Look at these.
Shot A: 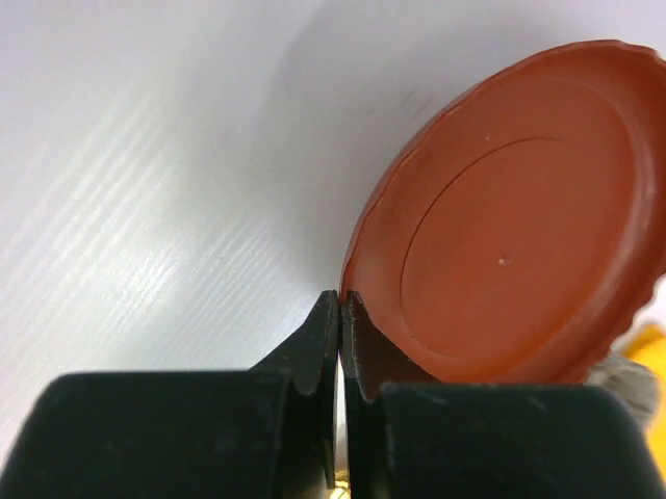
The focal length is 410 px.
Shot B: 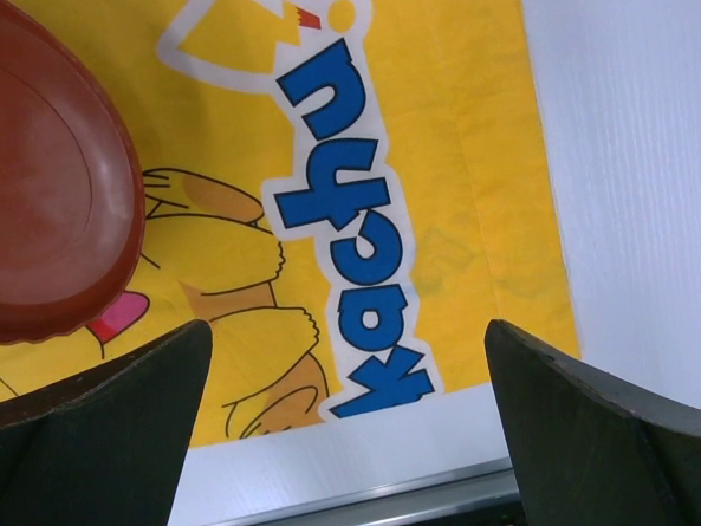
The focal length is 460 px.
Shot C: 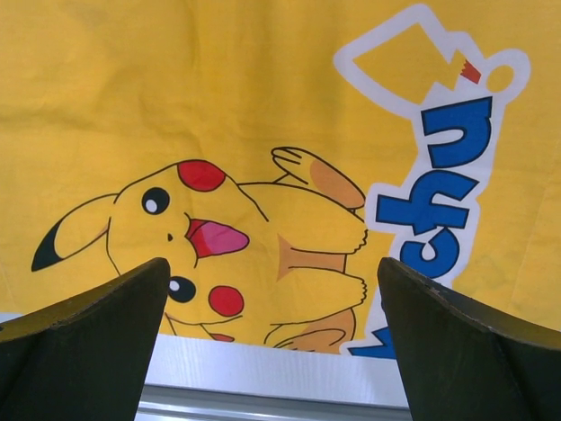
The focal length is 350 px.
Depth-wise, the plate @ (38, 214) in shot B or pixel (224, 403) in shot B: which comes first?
the plate @ (38, 214) in shot B
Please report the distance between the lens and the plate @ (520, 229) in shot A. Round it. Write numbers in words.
seventeen centimetres
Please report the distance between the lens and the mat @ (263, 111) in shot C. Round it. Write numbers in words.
twenty-five centimetres
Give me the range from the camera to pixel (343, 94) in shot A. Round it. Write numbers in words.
eighteen centimetres
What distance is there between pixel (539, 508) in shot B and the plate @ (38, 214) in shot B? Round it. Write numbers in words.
twenty-eight centimetres
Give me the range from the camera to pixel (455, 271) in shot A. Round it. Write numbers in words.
seventeen centimetres
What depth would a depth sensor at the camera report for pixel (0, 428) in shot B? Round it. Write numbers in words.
seven centimetres
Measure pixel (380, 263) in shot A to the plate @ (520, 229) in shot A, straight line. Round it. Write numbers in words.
seven centimetres
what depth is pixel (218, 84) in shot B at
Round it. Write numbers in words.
twenty-six centimetres
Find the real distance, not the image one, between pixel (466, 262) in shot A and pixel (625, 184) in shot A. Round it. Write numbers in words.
eight centimetres
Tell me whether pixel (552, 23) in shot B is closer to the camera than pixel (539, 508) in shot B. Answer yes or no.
no
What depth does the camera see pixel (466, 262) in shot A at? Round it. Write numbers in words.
seventeen centimetres
